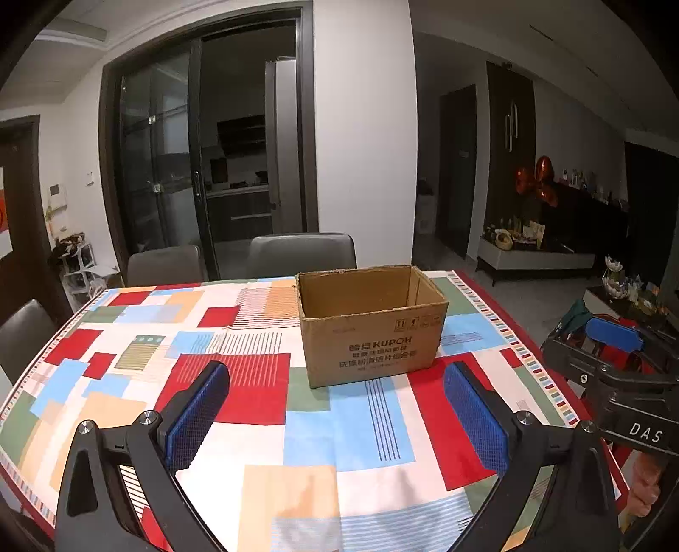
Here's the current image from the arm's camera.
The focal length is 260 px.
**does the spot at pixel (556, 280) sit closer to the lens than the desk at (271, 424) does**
no

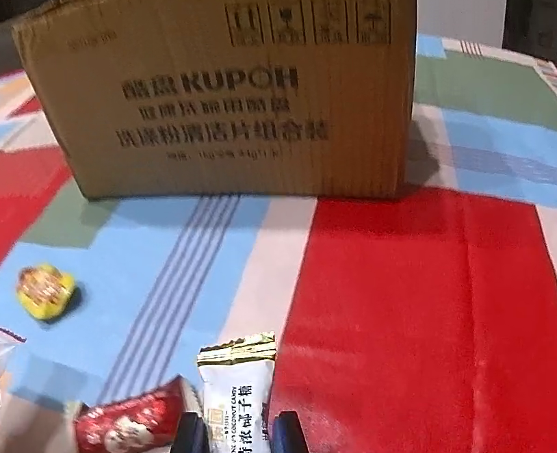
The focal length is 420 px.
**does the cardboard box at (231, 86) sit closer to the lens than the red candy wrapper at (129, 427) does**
no

